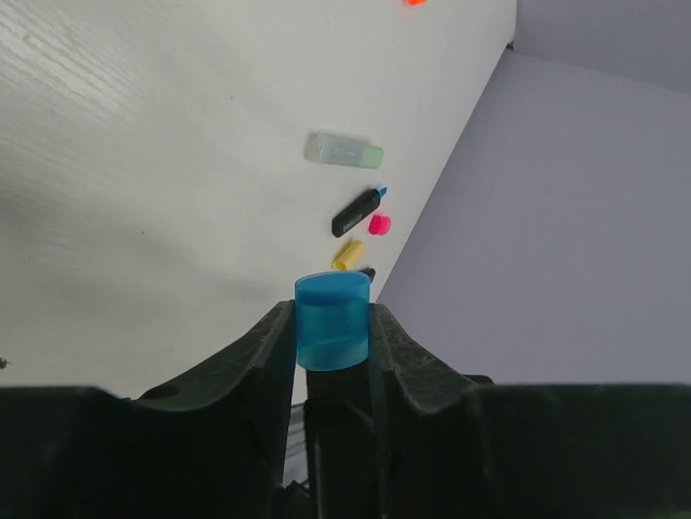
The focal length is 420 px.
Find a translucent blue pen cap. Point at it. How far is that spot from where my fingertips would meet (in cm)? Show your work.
Where the fingertips would meet: at (332, 311), depth: about 14.9 cm
Translucent blue pen cap: at (332, 300), depth: about 13.8 cm
Ahead = object depth - fingertip depth = 13.8 - 14.9 = -1.1 cm
Right of the fingertips: about 0.0 cm
Down from the fingertips: about -0.5 cm
Distance = sqrt(ahead^2 + right^2 + down^2) = sqrt((-1.1)^2 + 0.0^2 + (-0.5)^2) = 1.2 cm
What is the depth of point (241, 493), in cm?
7.3
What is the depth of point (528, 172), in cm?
72.5
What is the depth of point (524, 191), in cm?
72.1
